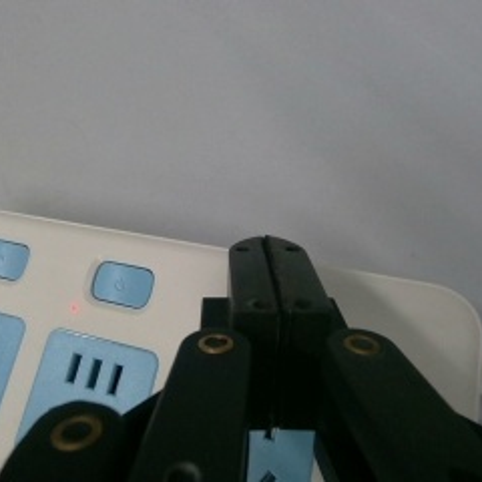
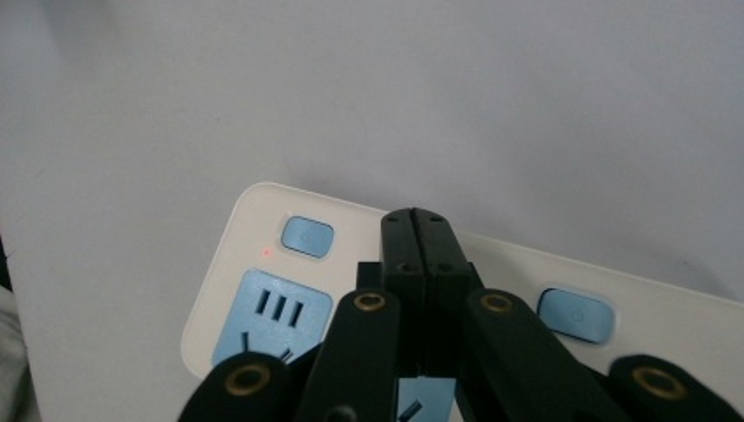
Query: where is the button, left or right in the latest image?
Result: right
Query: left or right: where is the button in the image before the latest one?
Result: left
